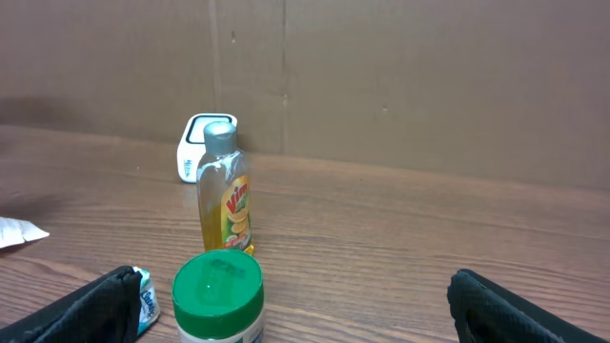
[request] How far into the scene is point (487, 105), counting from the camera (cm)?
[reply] Somewhere near 54.2 cm.
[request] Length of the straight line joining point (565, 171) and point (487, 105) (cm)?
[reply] Around 19.3 cm.
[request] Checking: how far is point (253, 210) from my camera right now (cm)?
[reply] Maybe 46.3 cm.
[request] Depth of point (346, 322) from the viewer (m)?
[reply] Close to 0.291 m.
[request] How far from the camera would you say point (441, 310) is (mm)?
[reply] Its depth is about 307 mm.
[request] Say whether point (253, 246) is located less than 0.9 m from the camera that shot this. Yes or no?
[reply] Yes
